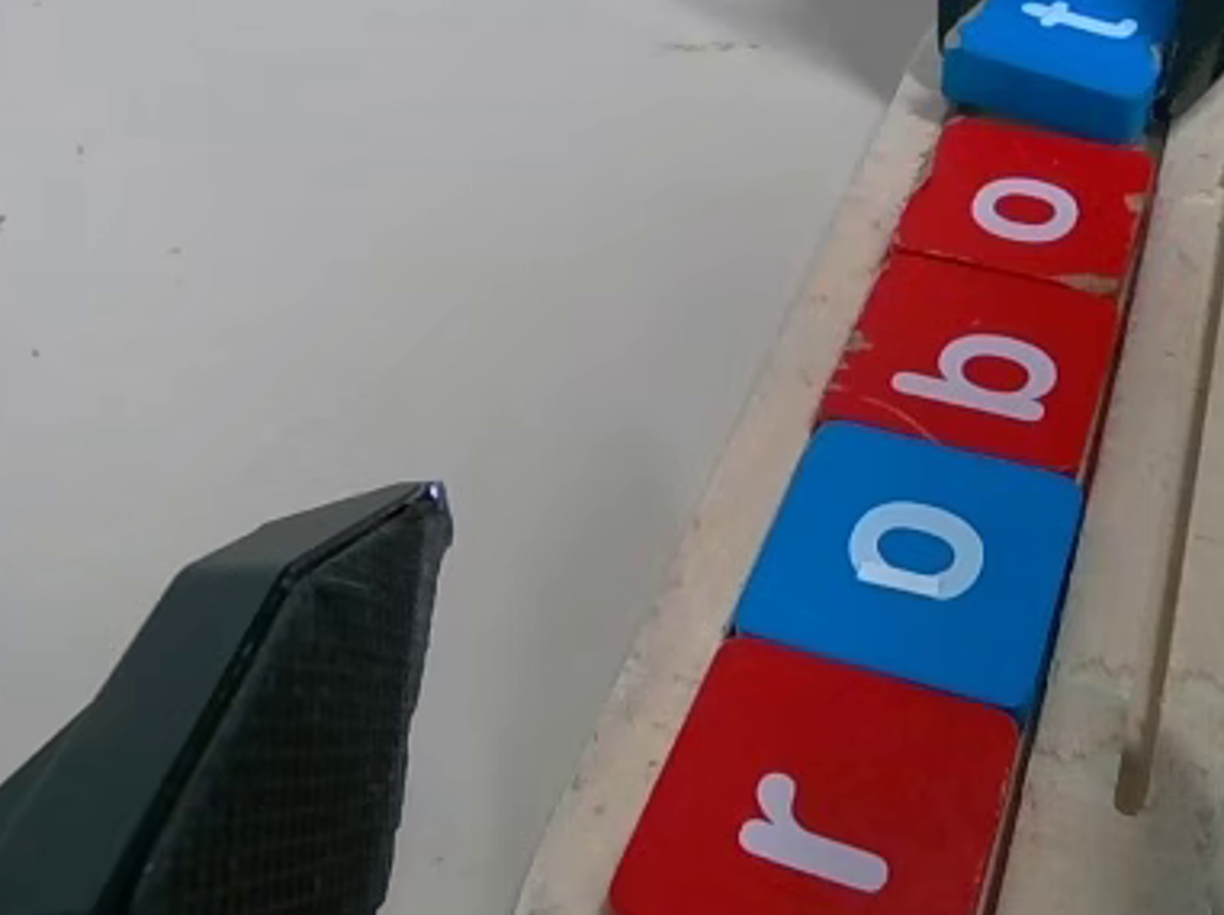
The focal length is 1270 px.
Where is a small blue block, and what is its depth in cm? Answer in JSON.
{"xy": [917, 557], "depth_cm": 13.3}
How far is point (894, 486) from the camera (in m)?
0.140
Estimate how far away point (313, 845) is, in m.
0.074
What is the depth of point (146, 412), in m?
0.162
